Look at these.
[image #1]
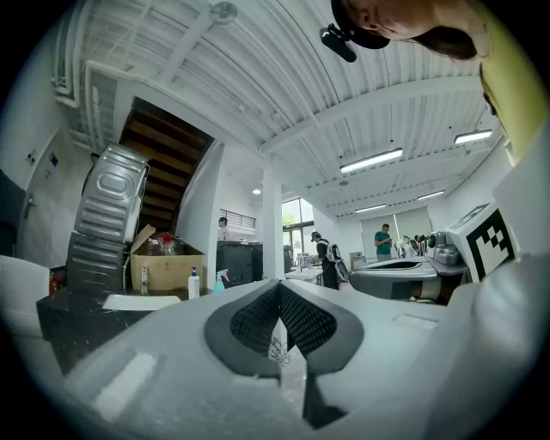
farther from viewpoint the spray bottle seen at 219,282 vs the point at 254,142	The point at 254,142
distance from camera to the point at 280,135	1.78 metres
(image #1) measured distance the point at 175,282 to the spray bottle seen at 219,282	0.45 metres
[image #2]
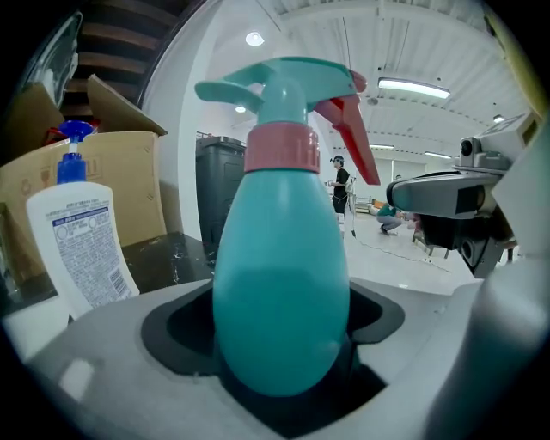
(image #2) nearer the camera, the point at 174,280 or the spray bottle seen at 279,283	The spray bottle seen at 279,283
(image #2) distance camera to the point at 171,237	0.31 metres
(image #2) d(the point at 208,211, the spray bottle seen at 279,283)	0.91 metres
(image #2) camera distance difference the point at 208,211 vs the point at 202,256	0.59 metres
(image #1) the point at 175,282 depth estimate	0.77 metres
